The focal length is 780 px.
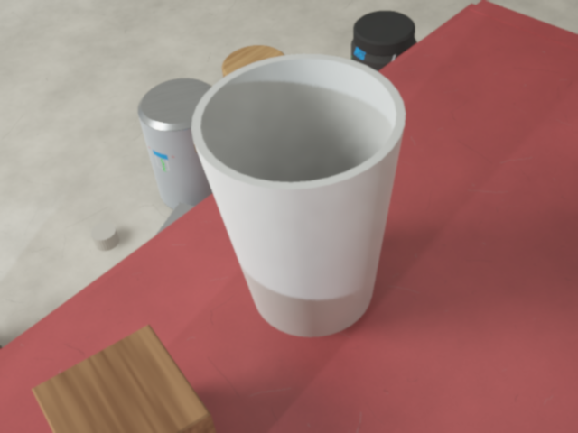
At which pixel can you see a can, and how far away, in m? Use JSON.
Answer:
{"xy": [174, 140], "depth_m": 0.673}

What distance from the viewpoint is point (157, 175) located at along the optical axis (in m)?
0.722

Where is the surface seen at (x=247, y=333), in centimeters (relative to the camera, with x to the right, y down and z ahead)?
(-1.7, 4.6, 30.8)

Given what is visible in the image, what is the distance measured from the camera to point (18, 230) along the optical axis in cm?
74.6

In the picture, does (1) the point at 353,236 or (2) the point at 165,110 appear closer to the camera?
(1) the point at 353,236

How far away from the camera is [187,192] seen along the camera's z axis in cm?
71.8

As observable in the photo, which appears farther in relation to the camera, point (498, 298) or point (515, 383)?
point (498, 298)

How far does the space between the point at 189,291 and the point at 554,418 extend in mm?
150

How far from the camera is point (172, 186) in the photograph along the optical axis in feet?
2.349

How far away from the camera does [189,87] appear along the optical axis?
70.0cm

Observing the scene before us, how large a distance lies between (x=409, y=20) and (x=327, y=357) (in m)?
0.479

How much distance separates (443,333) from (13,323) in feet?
1.554

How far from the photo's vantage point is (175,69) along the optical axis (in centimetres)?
91.3

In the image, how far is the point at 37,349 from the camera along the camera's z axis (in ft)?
1.017

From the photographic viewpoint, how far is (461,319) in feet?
0.998

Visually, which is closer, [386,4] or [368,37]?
[368,37]

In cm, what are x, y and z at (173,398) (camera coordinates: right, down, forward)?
(-3.6, 5.6, 24.1)

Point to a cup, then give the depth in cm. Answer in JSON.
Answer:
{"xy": [303, 225], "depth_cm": 24.6}

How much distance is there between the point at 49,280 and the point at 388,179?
1.685 ft
